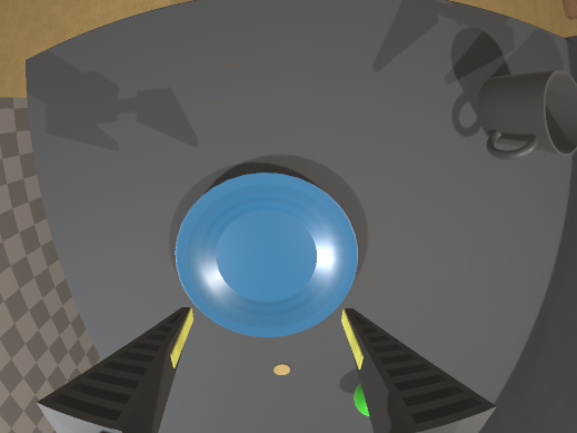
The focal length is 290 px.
In the actual world, the mug at (525, 114) is how far from the plate at (266, 255) in mm? Number only. 319
What's the range from the camera to the surface at (23, 386) in mm? Number only. 332
Estimate the camera's range to the surface at (504, 135). (Unit: mm) Number only. 262
Nearer to camera: the surface at (480, 226), or the mug at (525, 114)? mug at (525, 114)
Let me know how far beyond the plate at (266, 255) the coin at (281, 368) sits along the viewing direction. (Unit: mm) Number only. 59
what depth is the surface at (503, 55) at
(Unit: mm) Number only. 267
between the surface at (99, 308) and the surface at (96, 98) which is further from camera surface at (99, 308)
I want to know how far the coin at (281, 368) is from the surface at (206, 233). (Unit: mm) Number only. 231
